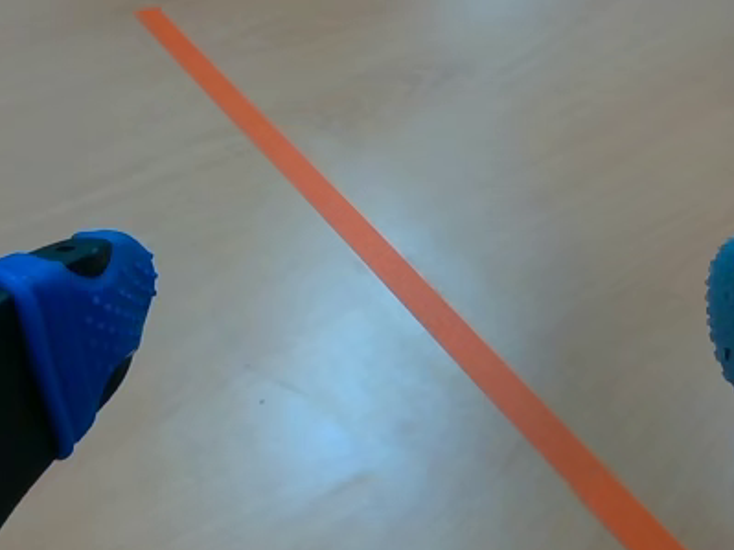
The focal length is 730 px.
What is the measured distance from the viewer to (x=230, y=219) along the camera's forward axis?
1.385ft

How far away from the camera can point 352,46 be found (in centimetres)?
54.1

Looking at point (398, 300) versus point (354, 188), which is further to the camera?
point (354, 188)

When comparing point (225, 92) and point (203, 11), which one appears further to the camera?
point (203, 11)

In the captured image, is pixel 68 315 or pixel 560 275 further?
pixel 560 275

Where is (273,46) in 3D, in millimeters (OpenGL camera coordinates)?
(-71, 172, -536)

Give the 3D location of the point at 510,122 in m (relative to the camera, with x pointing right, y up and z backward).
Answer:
(0.099, 0.105, -0.492)

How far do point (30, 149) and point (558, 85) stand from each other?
0.364 m

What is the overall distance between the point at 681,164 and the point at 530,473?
254 mm

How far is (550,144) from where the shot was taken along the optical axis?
47.8 centimetres

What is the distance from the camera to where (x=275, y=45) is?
538mm

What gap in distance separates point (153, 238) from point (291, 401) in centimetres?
13.3

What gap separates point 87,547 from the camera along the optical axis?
0.995 ft

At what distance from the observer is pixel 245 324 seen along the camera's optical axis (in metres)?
0.376

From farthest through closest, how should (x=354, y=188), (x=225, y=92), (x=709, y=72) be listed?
(x=709, y=72) → (x=225, y=92) → (x=354, y=188)

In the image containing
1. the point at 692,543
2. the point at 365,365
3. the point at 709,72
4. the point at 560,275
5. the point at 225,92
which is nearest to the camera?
the point at 692,543

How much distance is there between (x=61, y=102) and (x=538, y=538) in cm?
40.0

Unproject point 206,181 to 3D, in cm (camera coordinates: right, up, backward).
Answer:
(-9.8, 5.8, -44.2)

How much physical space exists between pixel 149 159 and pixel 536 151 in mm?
249

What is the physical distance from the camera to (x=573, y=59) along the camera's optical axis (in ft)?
1.784

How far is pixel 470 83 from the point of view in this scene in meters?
0.518

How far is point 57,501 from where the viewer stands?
315 mm

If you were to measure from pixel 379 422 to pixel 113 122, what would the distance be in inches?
10.83
